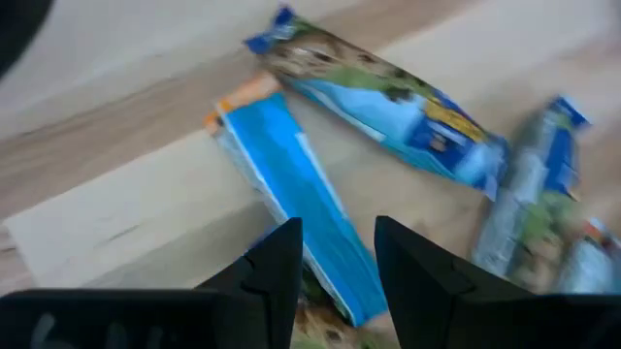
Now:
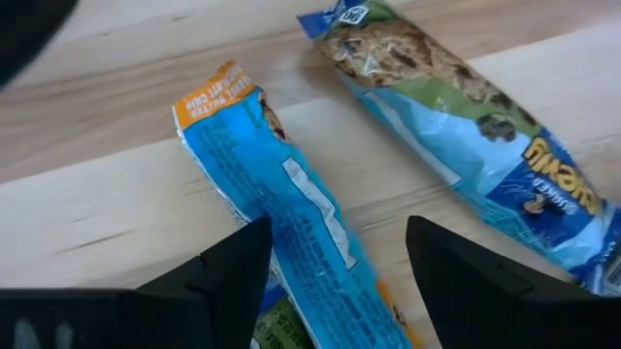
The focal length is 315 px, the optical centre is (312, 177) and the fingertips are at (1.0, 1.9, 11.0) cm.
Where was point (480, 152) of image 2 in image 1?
[393, 113]
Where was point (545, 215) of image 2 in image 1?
[448, 150]
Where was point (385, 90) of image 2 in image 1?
[315, 81]
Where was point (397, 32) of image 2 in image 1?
[316, 40]
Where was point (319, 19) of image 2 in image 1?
[261, 40]
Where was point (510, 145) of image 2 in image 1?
[412, 105]
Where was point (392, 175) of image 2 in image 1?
[337, 142]
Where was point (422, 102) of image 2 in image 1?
[341, 84]
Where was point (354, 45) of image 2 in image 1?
[288, 54]
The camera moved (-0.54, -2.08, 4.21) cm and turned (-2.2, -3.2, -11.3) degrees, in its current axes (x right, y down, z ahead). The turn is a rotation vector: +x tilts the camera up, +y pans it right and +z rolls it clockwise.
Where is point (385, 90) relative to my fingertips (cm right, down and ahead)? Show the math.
Same point in image 1: (315, 81)
Lens distortion: small
Without the rotation = (315, 81) rotated by (2.2, 3.2, 11.3) degrees = (353, 72)
Shift in x = 353 - 385 = -32 px
Pixels from centre = 353 - 312 = 41 px
Depth = (focal length * move right - pixels from centre * move ahead) / shift = (315 * (-0.54) - 41 * 4.21) / (-32) = (-170.1 - 172.61) / (-32) = -342.71 / (-32) = 10.7 cm
Right of the camera = (x - centre x) * depth / focal length = (385 - 312) * 10.7 / 315 = 2.5 cm
Down from the camera = (y - centre y) * depth / focal length = (90 - 177) * 10.7 / 315 = -3.0 cm
From the fingertips = (right, down, depth) - fingertips = (2.5, -3.0, 10.7) - (1.0, 1.9, 11.0) = (1.5, -4.9, -0.3) cm
If I closed now, would that point be between the fingertips? no
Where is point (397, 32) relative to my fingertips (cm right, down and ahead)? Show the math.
Same point in image 1: (316, 40)
Lens distortion: small
Without the rotation = (316, 40) rotated by (2.2, 3.2, 11.3) degrees = (362, 30)
Shift in x = 362 - 397 = -35 px
Pixels from centre = 362 - 312 = 50 px
Depth = (focal length * move right - pixels from centre * move ahead) / shift = (315 * (-0.54) - 50 * 4.21) / (-35) = (-170.1 - 210.5) / (-35) = -380.6 / (-35) = 10.9 cm
Right of the camera = (x - centre x) * depth / focal length = (397 - 312) * 10.9 / 315 = 2.9 cm
Down from the camera = (y - centre y) * depth / focal length = (32 - 177) * 10.9 / 315 = -5.0 cm
From the fingertips = (right, down, depth) - fingertips = (2.9, -5.0, 10.9) - (1.0, 1.9, 11.0) = (1.9, -6.9, -0.1) cm
If I closed now, would that point be between the fingertips? no
